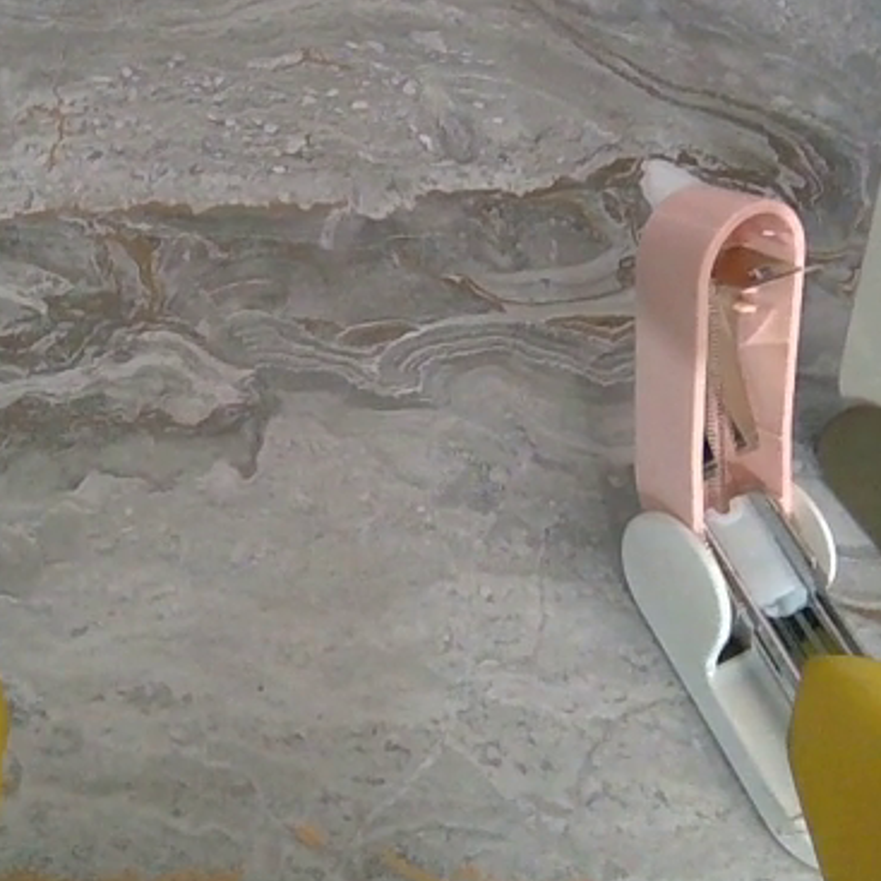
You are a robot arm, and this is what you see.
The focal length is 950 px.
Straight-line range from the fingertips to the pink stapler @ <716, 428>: 91 millimetres.
